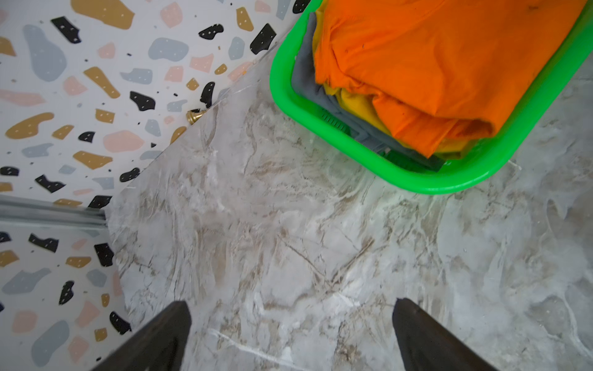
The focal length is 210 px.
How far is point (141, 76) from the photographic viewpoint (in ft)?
1.132

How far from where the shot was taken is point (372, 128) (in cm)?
26.5

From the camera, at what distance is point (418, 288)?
9.72 inches

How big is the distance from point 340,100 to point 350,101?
0.061 ft

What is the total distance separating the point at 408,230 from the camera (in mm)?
263

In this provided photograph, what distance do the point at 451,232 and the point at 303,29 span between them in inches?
11.71

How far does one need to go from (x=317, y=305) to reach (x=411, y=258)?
13.3 centimetres

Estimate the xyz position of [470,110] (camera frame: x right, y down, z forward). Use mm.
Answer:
(155, -65, 182)

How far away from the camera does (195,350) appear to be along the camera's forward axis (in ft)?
1.052

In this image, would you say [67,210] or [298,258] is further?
[67,210]

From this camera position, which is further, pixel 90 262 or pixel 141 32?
pixel 90 262

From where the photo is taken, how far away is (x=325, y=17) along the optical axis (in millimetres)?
223

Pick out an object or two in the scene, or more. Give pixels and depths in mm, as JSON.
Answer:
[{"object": "orange t-shirt", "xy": [449, 64], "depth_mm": 204}, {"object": "mustard yellow t-shirt", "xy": [355, 106], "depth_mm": 250}]

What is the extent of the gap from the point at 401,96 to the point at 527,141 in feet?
0.572

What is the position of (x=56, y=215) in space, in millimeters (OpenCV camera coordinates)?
(-469, 46, 410)

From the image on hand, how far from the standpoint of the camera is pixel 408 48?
22.1 cm

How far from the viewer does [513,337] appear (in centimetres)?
21.3
